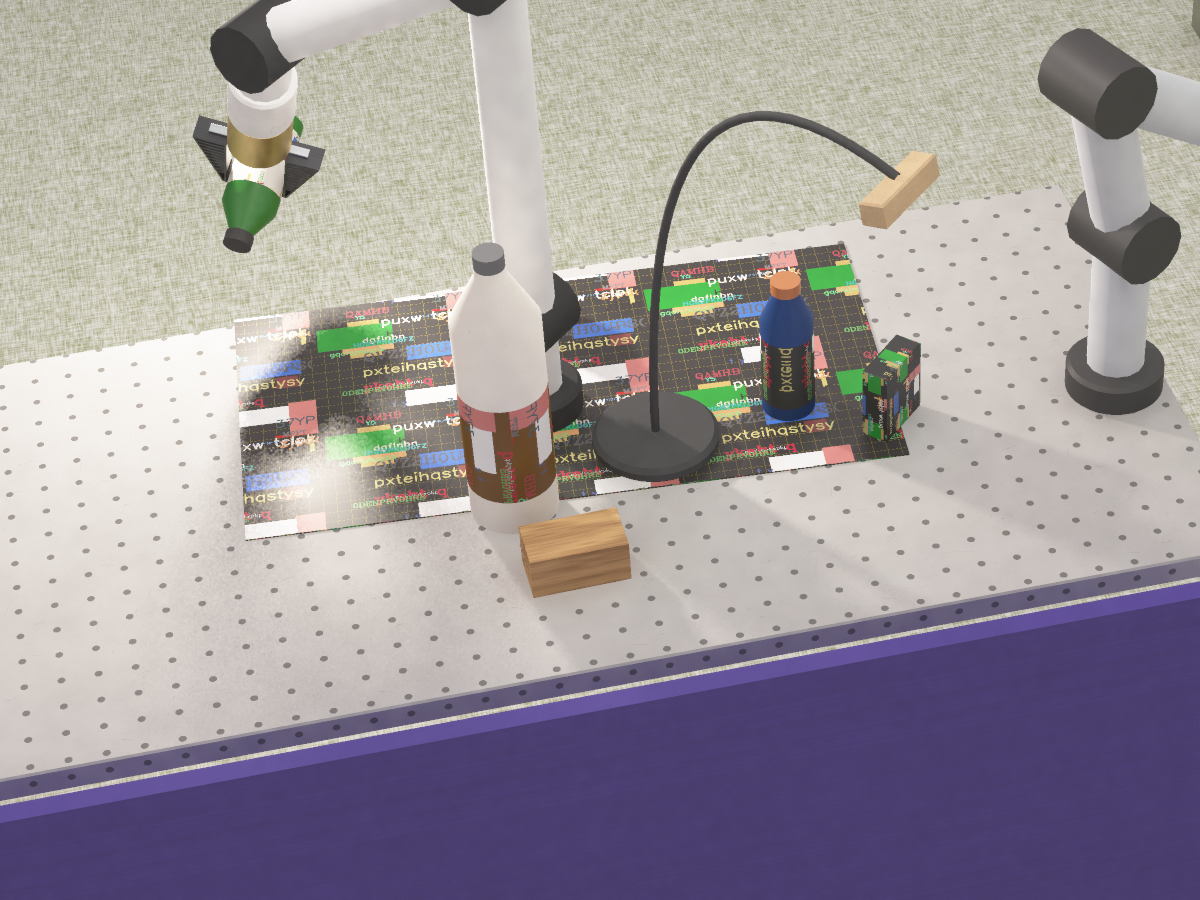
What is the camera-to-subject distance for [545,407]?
112.22 inches

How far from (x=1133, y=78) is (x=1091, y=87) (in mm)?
39

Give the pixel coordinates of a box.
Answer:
(891,387)

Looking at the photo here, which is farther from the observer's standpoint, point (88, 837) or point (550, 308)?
point (550, 308)

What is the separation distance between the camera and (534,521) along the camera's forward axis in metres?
2.92

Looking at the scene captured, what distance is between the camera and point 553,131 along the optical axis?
4564 mm

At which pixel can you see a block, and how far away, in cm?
(575, 552), 283.1 cm

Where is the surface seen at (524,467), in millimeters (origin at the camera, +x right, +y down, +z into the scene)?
(-72, 17, 2869)

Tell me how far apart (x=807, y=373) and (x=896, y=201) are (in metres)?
0.44

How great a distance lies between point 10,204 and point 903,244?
1.77 m

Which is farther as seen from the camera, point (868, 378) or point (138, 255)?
point (138, 255)

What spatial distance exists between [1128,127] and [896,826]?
2.226 ft

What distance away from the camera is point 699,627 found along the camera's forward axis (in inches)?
110.61

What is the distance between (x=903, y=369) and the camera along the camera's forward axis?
2960 millimetres

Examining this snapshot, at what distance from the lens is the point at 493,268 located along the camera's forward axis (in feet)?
9.01

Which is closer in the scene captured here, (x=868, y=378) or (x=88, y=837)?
(x=88, y=837)

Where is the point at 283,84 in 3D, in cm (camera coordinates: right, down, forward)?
(-30.5, -35.3, 289.2)

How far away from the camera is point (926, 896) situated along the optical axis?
111.75 inches

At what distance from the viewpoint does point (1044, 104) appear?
453.8 centimetres
